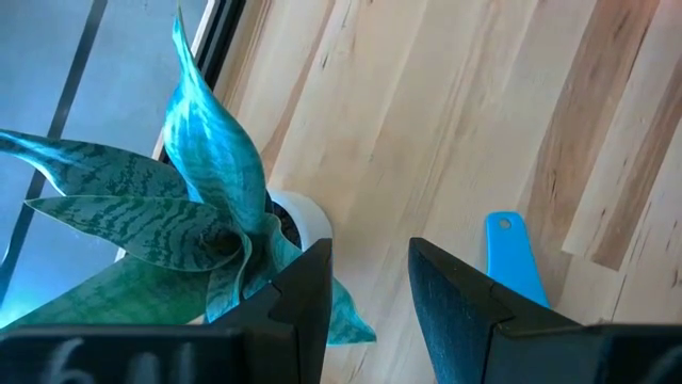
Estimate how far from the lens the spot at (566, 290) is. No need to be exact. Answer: 11 in.
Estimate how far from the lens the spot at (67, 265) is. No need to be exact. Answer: 58 in.
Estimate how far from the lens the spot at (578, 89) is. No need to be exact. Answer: 11 in.
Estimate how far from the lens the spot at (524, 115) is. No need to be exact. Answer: 12 in.
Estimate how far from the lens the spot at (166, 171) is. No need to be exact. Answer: 8 in.
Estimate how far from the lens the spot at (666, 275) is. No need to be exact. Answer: 11 in.
